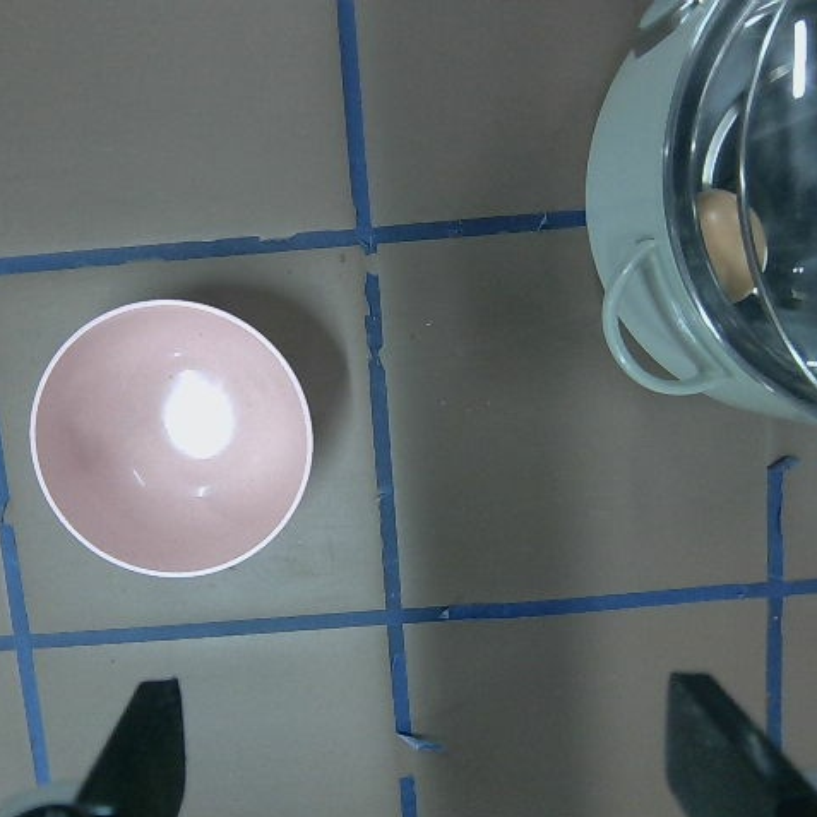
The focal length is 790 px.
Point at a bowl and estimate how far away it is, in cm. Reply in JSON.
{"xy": [172, 444], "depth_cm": 48.2}
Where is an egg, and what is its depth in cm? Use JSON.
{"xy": [716, 206], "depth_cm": 38.3}
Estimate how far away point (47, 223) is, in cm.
46.9
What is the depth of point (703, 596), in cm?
49.9
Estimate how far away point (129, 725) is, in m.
0.128
